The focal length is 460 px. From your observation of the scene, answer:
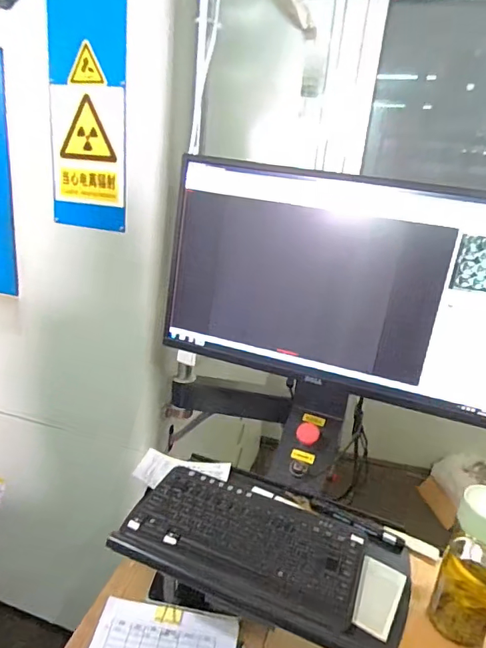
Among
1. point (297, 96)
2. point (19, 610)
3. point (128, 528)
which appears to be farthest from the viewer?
point (297, 96)

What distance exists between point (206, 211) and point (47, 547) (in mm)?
1188

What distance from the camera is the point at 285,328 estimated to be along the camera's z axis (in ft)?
2.663

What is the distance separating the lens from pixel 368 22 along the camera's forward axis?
170.3 centimetres

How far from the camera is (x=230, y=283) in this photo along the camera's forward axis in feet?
2.608

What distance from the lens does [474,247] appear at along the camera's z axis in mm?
621

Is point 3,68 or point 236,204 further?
point 3,68

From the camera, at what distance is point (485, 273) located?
0.623 metres

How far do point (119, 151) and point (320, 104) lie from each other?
3.985ft

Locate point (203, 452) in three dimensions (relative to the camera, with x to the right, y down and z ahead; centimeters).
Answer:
(-13.7, 44.7, 158.4)

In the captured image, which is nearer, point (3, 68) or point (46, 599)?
point (3, 68)

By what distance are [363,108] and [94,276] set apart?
1.254 meters

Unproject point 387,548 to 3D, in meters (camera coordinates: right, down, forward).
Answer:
(0.206, 0.320, 0.650)

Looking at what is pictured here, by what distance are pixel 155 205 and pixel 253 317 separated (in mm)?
271

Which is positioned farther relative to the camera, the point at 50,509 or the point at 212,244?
the point at 50,509

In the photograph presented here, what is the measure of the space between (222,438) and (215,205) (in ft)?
3.505

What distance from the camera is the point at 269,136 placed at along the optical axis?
5.555 feet

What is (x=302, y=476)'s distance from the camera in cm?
77.9

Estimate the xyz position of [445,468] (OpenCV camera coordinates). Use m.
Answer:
(0.895, 0.639, 2.015)

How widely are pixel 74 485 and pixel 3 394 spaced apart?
0.364 m

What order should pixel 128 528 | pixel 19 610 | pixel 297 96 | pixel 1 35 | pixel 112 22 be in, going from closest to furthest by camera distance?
1. pixel 128 528
2. pixel 112 22
3. pixel 1 35
4. pixel 19 610
5. pixel 297 96

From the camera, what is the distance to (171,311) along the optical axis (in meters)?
0.797

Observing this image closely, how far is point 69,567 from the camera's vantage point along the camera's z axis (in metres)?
1.406
